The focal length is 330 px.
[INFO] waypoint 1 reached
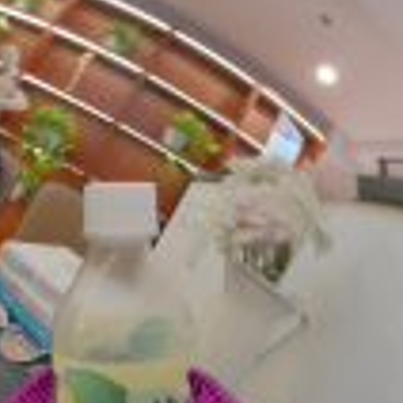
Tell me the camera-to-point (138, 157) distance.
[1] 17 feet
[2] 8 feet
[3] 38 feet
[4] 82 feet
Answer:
[2]
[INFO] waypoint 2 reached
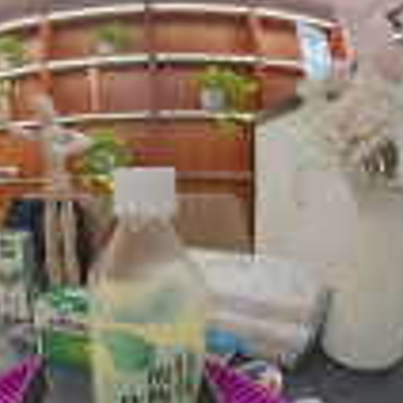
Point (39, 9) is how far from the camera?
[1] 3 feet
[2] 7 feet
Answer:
[2]
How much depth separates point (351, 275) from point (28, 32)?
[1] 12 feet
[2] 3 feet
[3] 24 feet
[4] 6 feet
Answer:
[4]
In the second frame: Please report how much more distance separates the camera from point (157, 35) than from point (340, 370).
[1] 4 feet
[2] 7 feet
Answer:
[2]
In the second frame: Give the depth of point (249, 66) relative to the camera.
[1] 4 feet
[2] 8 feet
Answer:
[2]
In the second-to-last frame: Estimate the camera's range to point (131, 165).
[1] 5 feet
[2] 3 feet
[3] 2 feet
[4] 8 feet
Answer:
[4]
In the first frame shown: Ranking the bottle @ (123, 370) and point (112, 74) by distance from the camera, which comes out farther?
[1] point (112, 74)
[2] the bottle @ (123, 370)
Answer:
[1]
